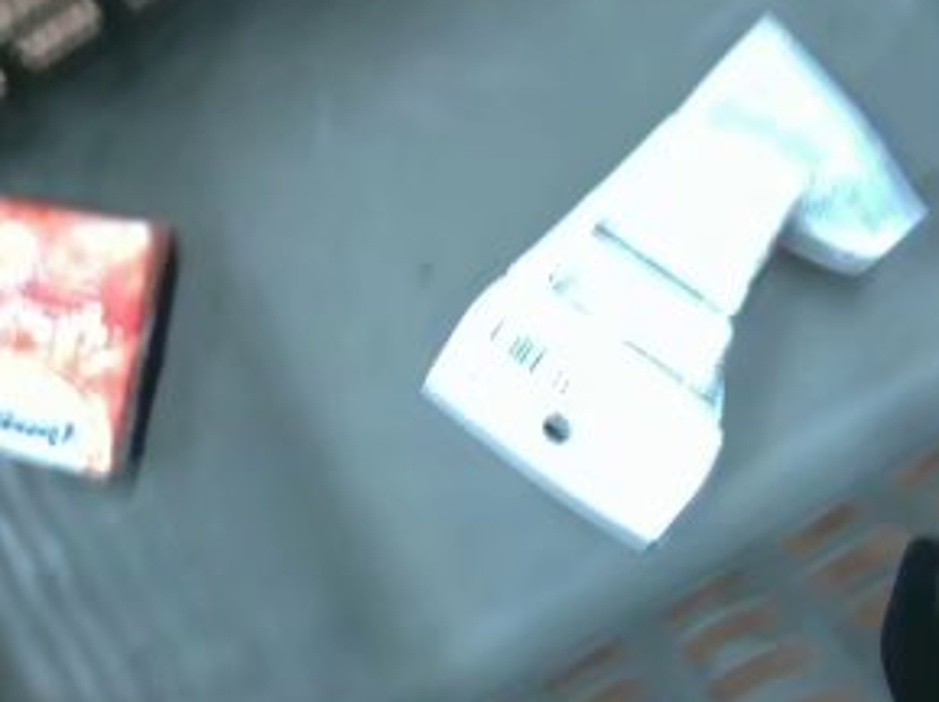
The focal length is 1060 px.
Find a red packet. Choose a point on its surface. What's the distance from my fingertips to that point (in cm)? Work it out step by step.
Where the fingertips would meet: at (353, 599), depth ≈ 9.5 cm
Red packet: at (69, 268), depth ≈ 31.1 cm
Forward = object depth − fingertip depth = 31.1 − 9.5 = 21.6 cm
Right of the fingertips ≈ -8.6 cm
Down from the fingertips ≈ -2.1 cm
Total distance = √(forward² + right² + down²) = √(21.6² + (-8.6)² + (-2.1)²) = 23.3 cm
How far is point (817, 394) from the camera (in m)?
0.308
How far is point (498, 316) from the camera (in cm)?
31.0
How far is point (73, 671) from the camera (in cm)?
32.9
